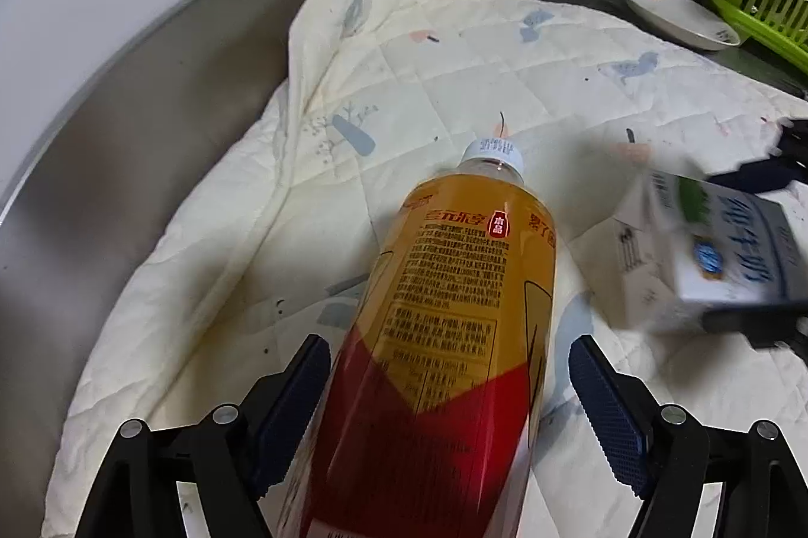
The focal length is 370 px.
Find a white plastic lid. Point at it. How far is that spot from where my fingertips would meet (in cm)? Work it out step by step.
Where the fingertips would meet: pixel (449, 338), depth ~ 13.1 cm
White plastic lid: pixel (491, 148), depth ~ 15.6 cm
Ahead = object depth - fingertip depth = 15.6 - 13.1 = 2.5 cm
Right of the fingertips ~ 1.9 cm
Down from the fingertips ~ -7.6 cm
Straight-line distance = sqrt(ahead**2 + right**2 + down**2) = sqrt(2.5**2 + 1.9**2 + (-7.6)**2) = 8.2 cm
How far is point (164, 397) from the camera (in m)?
0.131
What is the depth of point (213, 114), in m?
0.190
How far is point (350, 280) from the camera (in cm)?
16.8
